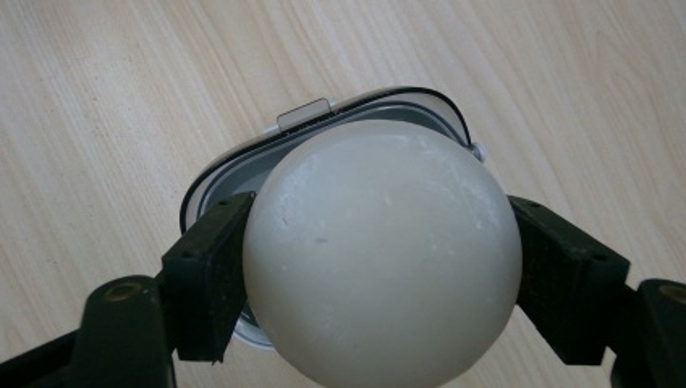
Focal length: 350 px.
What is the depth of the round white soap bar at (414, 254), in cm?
7.9
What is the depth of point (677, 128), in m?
0.210
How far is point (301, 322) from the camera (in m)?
0.076
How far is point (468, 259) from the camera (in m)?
0.074
